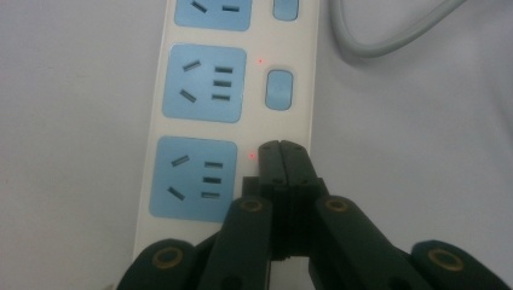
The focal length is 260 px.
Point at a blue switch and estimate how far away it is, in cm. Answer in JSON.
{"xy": [280, 79], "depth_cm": 11.7}
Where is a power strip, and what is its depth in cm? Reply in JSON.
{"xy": [236, 82], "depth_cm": 11.6}
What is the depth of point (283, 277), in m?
0.088
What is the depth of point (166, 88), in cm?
11.5
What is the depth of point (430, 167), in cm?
14.3
